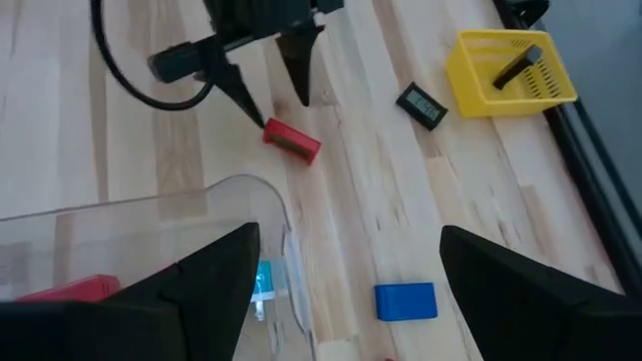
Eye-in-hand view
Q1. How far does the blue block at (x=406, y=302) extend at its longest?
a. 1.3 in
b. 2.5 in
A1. b

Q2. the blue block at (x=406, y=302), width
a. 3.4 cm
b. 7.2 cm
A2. a

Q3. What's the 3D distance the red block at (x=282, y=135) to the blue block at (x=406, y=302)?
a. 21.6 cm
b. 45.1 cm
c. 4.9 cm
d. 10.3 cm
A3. a

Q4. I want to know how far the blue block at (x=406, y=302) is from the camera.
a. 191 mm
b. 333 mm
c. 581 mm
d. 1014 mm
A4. b

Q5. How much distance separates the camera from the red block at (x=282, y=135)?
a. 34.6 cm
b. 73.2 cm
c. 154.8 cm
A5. a

